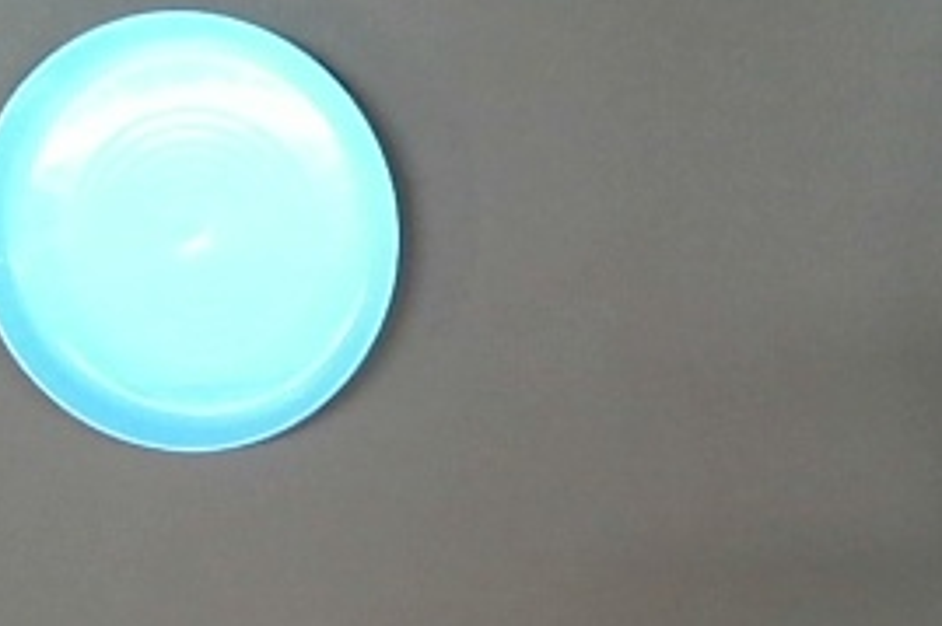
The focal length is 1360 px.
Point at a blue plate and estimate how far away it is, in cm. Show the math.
Pixel: (187, 225)
Opposite edges: (185, 12), (185, 449)
Apparent span = 449 - 12 = 437 px
True span ≈ 18.6 cm
Distance from the camera = focal length × true span / apparent span = 1360 × 18.6 / 437 = 57.9 cm
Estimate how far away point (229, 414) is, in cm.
60.4
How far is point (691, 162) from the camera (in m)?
0.57
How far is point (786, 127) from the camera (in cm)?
56.8
